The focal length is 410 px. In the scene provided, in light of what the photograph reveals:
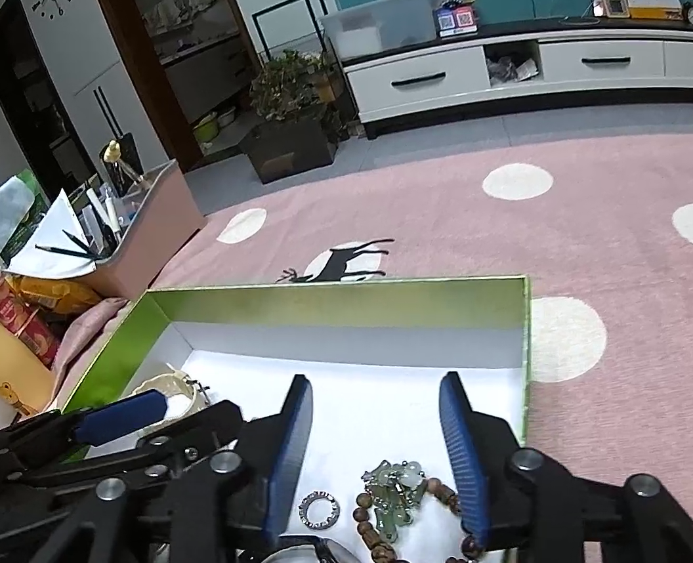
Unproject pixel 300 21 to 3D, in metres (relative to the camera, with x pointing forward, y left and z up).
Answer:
(1.719, 0.257, 1.296)

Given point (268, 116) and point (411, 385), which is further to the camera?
point (268, 116)

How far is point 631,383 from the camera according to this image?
18.0 centimetres

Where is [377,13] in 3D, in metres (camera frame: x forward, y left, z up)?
(1.399, -0.104, 1.104)

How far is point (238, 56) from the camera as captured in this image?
3.35 meters

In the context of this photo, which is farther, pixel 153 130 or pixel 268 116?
pixel 153 130

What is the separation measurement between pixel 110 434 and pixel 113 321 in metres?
0.31

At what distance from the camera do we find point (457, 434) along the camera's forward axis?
3.67 inches

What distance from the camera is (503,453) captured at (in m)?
0.08

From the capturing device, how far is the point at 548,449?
175mm

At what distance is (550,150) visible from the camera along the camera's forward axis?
0.39m

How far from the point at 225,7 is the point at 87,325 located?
3.93 m

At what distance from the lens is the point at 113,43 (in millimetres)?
1931

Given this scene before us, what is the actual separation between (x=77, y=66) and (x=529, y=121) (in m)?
2.85

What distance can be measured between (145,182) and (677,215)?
0.59m

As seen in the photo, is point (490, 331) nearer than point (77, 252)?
Yes

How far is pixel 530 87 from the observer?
1.44 m

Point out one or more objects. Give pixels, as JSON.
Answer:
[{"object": "brown bracelet", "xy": [418, 539]}]
